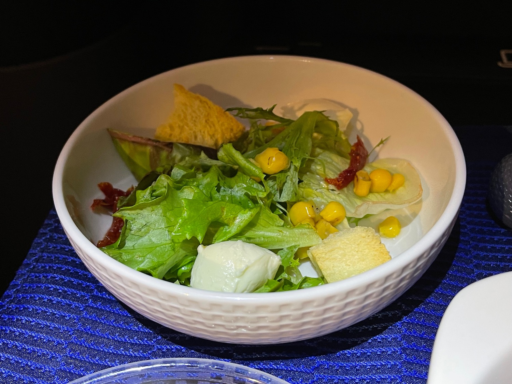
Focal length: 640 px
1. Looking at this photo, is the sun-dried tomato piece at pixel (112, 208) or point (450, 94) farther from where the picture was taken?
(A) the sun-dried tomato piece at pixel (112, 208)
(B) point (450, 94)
B
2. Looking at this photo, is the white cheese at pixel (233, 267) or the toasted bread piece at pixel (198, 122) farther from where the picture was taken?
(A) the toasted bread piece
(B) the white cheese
A
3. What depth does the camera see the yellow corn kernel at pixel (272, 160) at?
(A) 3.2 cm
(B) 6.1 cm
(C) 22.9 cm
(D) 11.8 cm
C
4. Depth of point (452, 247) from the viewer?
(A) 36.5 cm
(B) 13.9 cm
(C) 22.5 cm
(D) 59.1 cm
C
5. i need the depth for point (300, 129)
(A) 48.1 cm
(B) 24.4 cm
B
